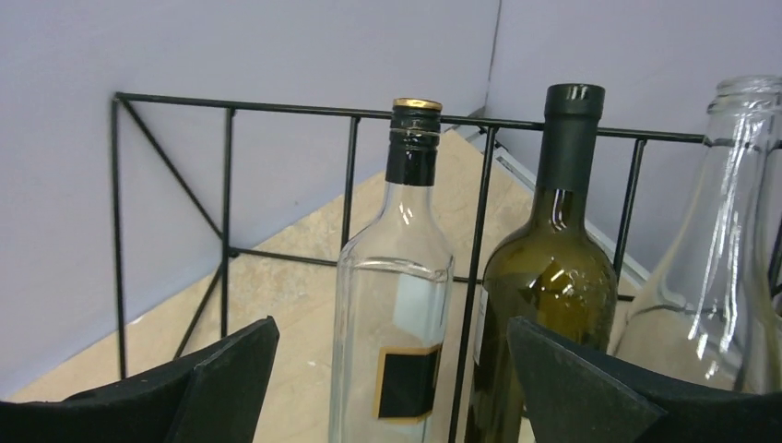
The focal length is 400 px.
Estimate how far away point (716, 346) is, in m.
0.204
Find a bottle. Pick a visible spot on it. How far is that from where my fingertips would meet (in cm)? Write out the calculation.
Where the fingertips would meet: at (391, 325), depth ≈ 14.6 cm
Bottle: at (550, 277), depth ≈ 21.4 cm
Forward = object depth − fingertip depth = 21.4 − 14.6 = 6.8 cm
Right of the fingertips ≈ 8.4 cm
Down from the fingertips ≈ -0.9 cm
Distance = √(forward² + right² + down²) = √(6.8² + 8.4² + (-0.9)²) = 10.8 cm
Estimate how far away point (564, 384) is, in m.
0.099
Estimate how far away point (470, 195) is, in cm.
45.0
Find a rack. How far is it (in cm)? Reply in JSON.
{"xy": [490, 125], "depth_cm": 23.8}
